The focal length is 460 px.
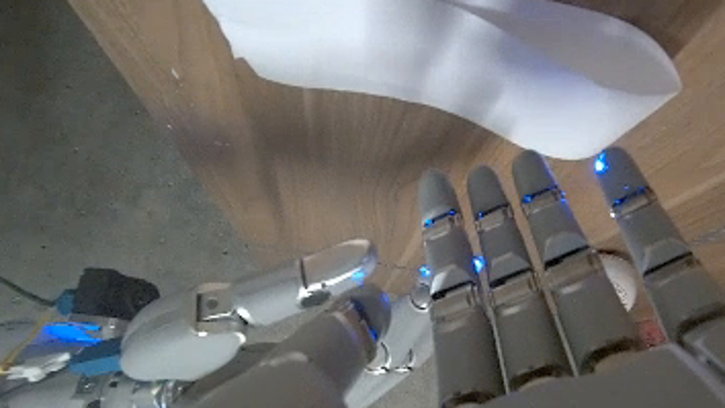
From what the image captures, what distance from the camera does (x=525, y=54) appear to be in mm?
209

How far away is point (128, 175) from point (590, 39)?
2.504 feet

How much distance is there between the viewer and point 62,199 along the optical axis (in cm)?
77.5

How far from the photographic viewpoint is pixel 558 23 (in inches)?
7.75

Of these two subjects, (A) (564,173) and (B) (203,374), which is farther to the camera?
(A) (564,173)

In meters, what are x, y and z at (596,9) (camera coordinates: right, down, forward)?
(0.099, -0.076, 0.187)

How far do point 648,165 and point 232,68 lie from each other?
0.883 ft

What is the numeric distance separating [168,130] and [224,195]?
12.6cm

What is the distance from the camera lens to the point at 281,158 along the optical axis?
390mm

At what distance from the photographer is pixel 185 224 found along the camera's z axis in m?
0.819

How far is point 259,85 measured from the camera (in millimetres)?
297

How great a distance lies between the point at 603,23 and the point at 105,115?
794 millimetres

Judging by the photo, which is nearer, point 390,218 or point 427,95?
point 427,95

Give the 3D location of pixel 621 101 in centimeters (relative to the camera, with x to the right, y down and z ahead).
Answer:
(12.9, -4.8, 21.4)

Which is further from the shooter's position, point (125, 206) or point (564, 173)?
point (125, 206)

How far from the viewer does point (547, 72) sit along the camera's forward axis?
0.214 m

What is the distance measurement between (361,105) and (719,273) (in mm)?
475

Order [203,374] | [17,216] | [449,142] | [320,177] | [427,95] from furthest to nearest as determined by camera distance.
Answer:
1. [17,216]
2. [320,177]
3. [449,142]
4. [427,95]
5. [203,374]

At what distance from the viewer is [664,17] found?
0.182 metres

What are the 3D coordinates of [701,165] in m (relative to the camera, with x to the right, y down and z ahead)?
(0.228, -0.026, 0.274)

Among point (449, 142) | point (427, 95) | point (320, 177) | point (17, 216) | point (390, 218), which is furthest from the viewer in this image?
point (17, 216)

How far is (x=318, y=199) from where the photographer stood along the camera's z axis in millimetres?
462

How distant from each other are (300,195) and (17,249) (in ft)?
1.670
